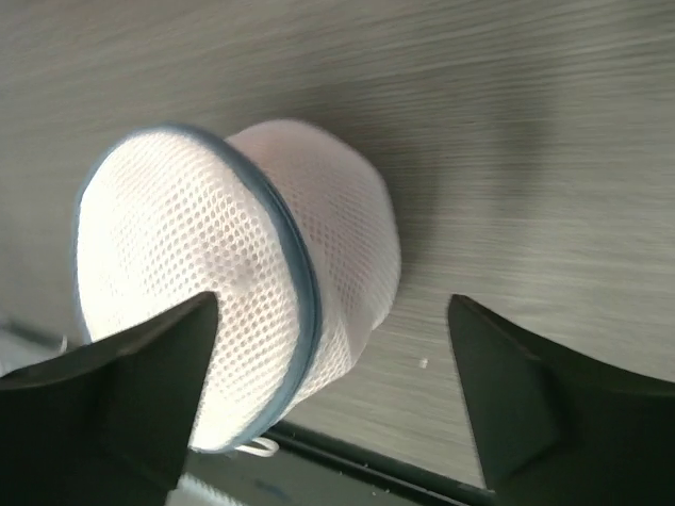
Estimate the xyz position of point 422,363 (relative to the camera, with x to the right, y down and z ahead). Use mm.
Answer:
(60, 79, 295)

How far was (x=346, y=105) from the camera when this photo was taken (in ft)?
0.86

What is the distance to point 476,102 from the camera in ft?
0.74

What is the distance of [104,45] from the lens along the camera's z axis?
34.8 centimetres

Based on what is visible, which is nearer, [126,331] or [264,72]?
[126,331]

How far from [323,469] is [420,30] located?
360 mm

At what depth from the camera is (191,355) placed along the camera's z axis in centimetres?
12.2

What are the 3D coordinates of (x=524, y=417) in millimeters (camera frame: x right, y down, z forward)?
(40, 35, 89)

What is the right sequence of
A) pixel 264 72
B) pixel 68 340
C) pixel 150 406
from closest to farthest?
pixel 150 406 → pixel 264 72 → pixel 68 340

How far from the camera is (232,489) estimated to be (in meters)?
0.46

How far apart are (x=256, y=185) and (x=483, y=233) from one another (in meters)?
0.14

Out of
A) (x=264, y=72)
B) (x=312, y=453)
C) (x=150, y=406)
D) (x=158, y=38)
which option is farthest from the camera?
(x=312, y=453)

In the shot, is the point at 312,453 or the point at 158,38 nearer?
the point at 158,38

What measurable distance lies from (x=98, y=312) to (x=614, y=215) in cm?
27.3

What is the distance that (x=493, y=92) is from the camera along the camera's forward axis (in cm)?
22.1

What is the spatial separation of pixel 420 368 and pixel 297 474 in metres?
0.19

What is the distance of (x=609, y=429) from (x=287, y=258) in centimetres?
12.6

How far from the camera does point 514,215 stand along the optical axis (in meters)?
0.23

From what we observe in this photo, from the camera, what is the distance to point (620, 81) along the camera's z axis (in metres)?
0.19

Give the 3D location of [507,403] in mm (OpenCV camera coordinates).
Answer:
(40, 36, 98)

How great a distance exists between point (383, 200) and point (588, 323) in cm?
13.5

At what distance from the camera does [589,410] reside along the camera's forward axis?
0.07m

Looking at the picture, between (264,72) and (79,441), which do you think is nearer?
(79,441)
